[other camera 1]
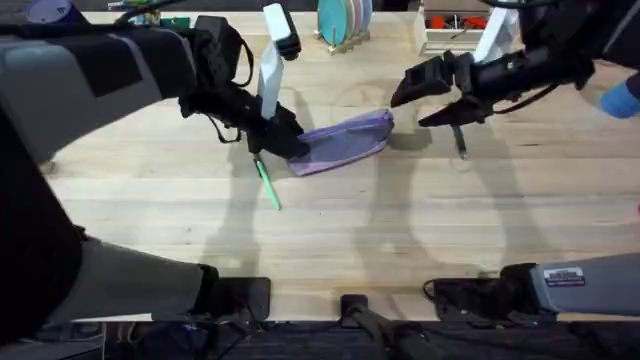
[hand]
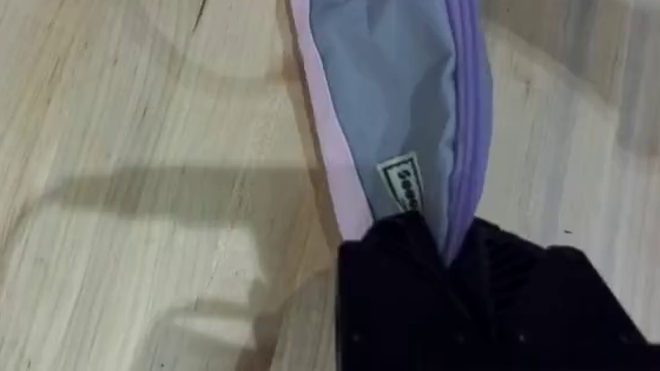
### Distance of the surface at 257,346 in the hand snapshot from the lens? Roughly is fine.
approximately 23 centimetres

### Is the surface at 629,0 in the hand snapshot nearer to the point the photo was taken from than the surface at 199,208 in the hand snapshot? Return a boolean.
false

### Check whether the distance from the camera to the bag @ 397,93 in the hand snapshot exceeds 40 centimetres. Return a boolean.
false

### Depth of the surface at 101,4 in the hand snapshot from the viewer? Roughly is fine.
approximately 24 centimetres

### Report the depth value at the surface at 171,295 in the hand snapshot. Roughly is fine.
approximately 23 centimetres

